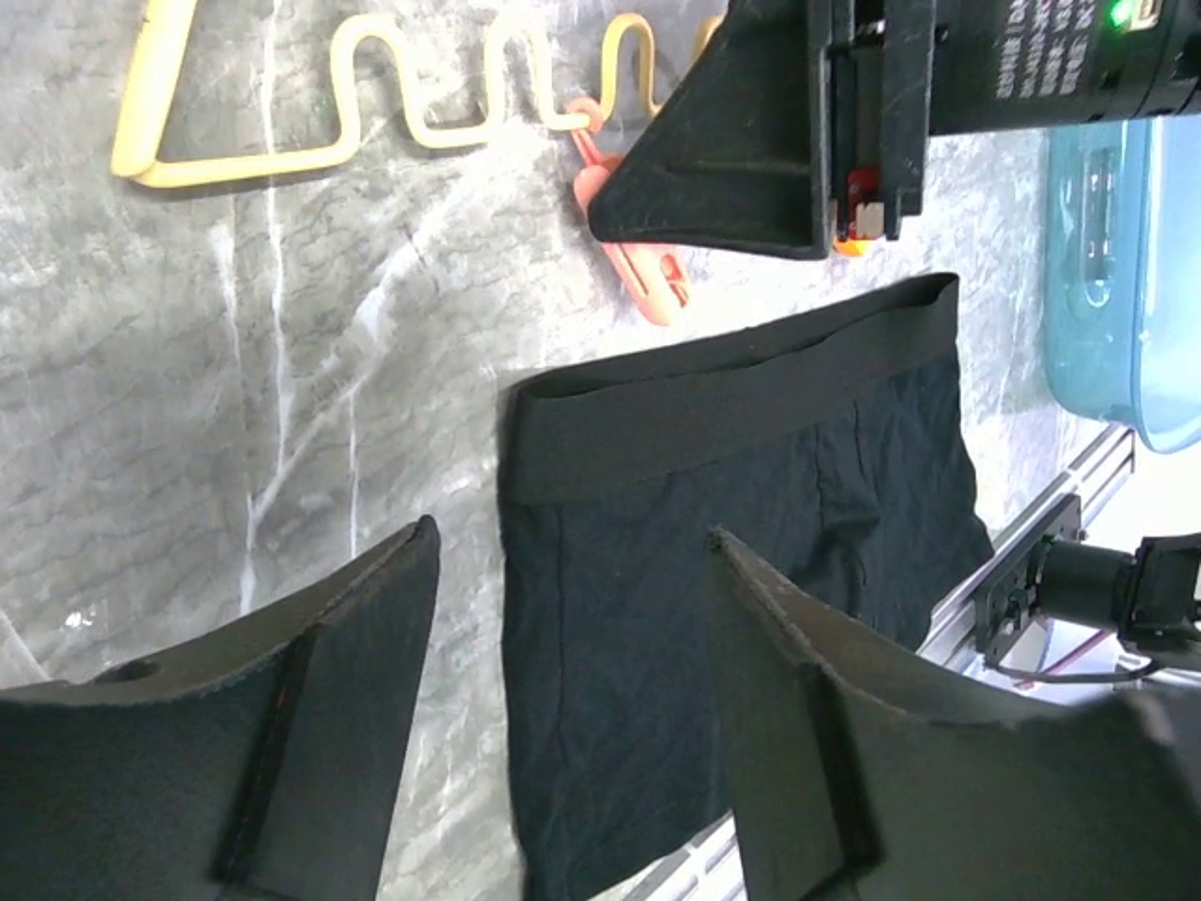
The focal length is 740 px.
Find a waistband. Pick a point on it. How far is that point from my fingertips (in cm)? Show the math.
Where the fingertips would meet: at (568, 542), depth ≈ 14.9 cm
Waistband: at (597, 427), depth ≈ 26.4 cm
Forward = object depth - fingertip depth = 26.4 - 14.9 = 11.5 cm
Right of the fingertips ≈ 0.6 cm
Down from the fingertips ≈ -2.8 cm
Straight-line distance = √(forward² + right² + down²) = √(11.5² + 0.6² + (-2.8)²) = 11.9 cm
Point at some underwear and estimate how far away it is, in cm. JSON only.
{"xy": [802, 432], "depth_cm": 35.5}
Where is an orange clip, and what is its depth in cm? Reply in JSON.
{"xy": [648, 267], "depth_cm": 26.4}
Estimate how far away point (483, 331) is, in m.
0.24
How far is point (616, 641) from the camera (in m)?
0.29
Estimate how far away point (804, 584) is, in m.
0.36
